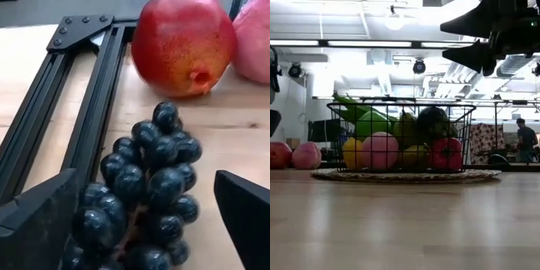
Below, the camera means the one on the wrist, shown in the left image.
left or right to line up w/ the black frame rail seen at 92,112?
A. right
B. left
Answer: B. left
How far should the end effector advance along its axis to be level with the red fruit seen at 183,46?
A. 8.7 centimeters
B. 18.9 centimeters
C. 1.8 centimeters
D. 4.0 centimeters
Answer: A. 8.7 centimeters
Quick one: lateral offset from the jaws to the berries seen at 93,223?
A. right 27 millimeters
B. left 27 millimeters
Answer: B. left 27 millimeters
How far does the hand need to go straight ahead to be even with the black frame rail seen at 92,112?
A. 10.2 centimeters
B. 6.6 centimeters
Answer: A. 10.2 centimeters
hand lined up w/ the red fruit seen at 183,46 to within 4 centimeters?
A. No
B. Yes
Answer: A. No
